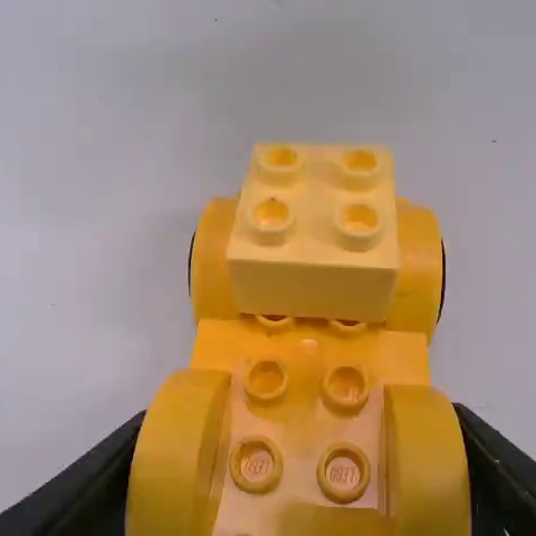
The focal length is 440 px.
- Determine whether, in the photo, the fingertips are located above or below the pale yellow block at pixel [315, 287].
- below
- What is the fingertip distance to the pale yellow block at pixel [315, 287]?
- 0.033 meters
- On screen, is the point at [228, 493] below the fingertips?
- yes
